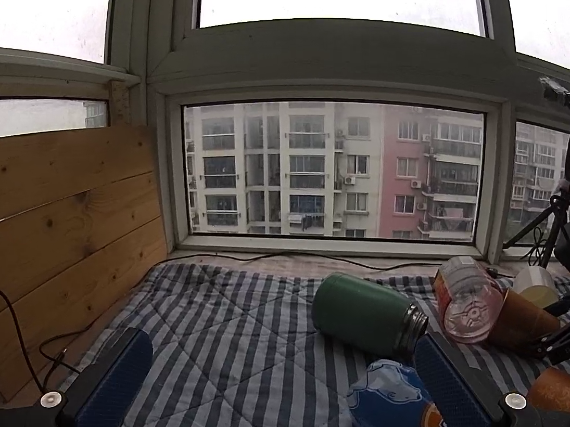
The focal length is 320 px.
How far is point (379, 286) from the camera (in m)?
0.344
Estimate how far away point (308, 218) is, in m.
0.668
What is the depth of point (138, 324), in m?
0.371
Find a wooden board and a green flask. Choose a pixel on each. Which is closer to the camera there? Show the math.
Wooden board: pixel (26, 249), depth ≈ 28.5 cm
Green flask: pixel (367, 314), depth ≈ 32.0 cm
Depths: 28.5 < 32.0
Answer: wooden board
